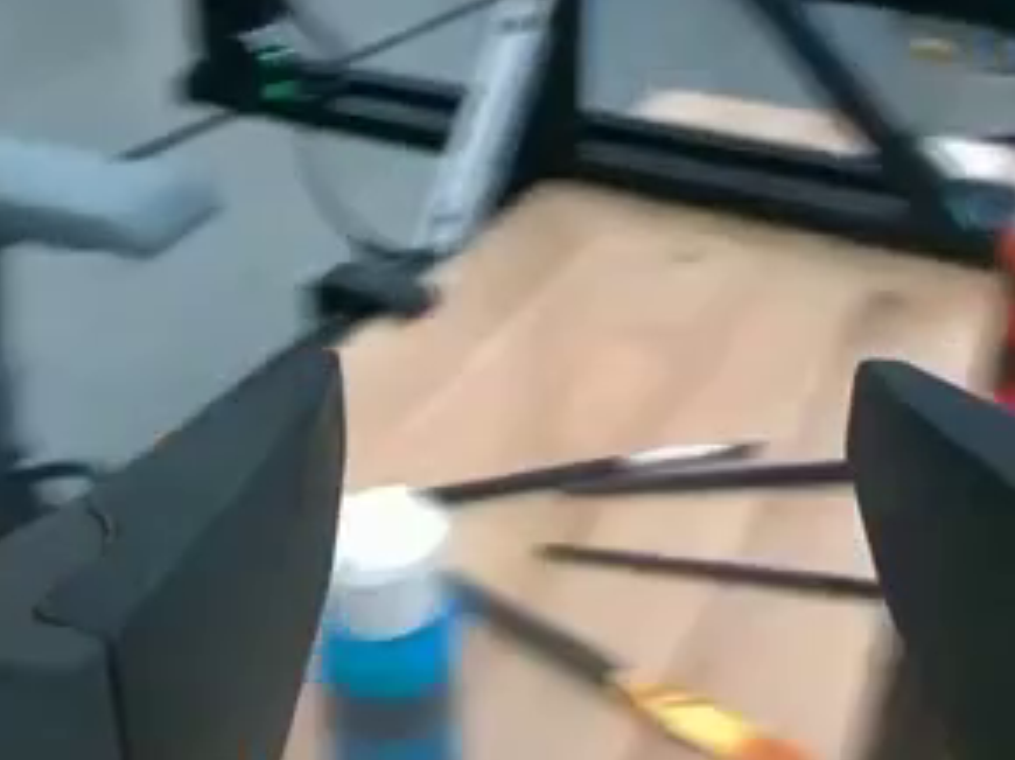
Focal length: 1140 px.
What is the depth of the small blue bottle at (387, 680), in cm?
25.3
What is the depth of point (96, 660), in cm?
5.8
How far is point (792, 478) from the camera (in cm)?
41.9
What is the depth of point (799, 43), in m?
0.569
